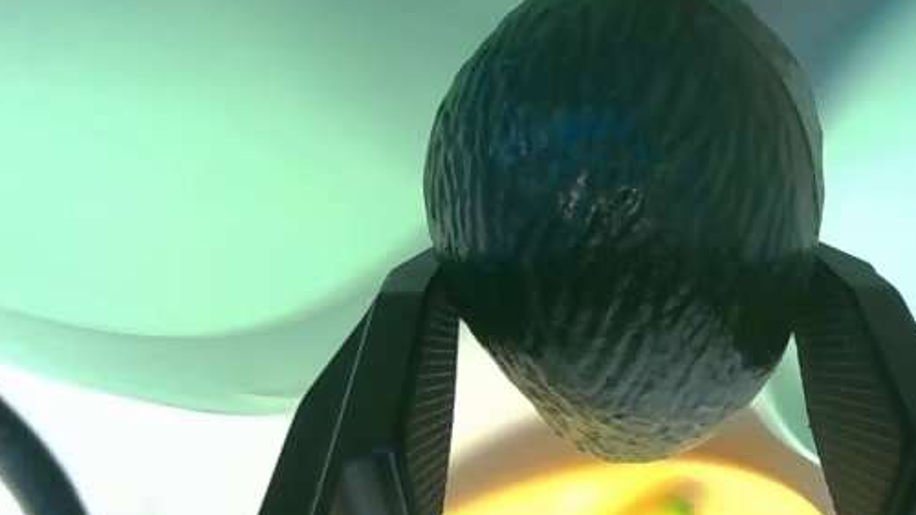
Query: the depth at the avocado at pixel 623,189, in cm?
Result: 8.7 centimeters
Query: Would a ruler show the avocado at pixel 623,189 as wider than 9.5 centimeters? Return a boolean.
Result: false
